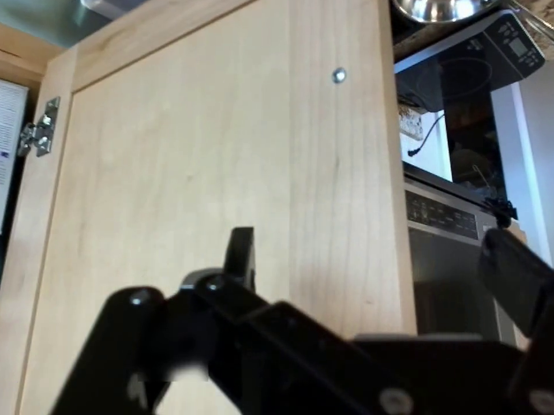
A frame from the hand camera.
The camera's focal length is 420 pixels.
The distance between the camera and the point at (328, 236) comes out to 8.0 in.
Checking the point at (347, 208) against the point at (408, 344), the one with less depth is the point at (408, 344).
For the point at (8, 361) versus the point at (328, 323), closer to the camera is the point at (328, 323).
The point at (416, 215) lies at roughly 27.4 in from the camera.
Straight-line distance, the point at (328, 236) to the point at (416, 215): 21.0 in.
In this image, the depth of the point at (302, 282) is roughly 8.1 in.
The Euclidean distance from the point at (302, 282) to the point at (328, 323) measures 1.0 in.
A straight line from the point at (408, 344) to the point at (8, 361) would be 14.4 in long.
